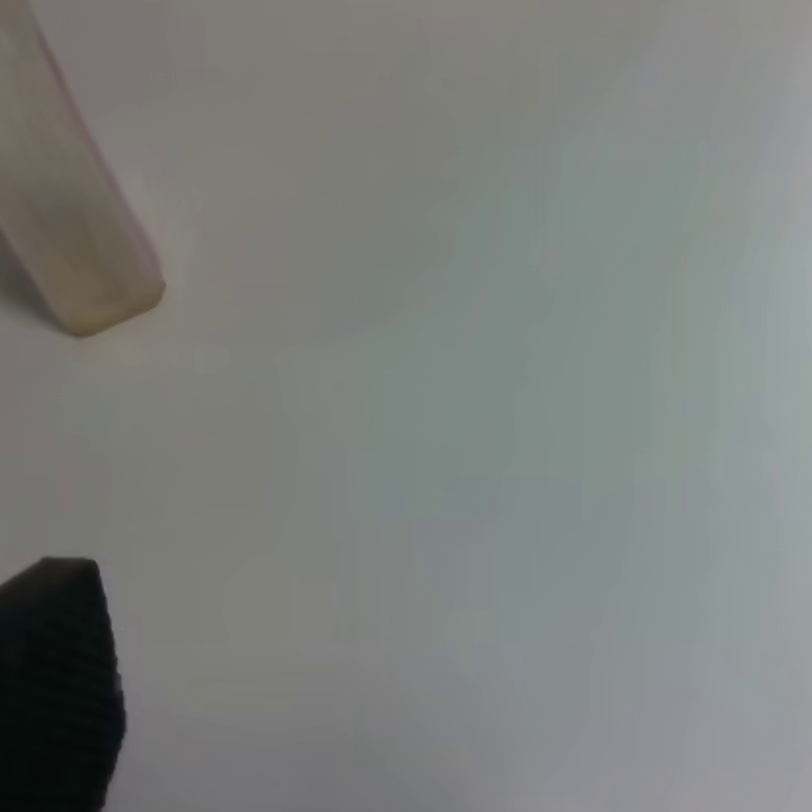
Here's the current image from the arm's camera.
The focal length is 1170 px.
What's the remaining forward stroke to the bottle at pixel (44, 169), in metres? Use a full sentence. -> In the pointing direction, the distance still to close between the jaws and the bottle at pixel (44, 169) is 0.343 m.
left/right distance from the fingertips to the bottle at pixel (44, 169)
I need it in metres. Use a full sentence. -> Seen from the wrist camera, the bottle at pixel (44, 169) is offset from the fingertips by 0.203 m left.
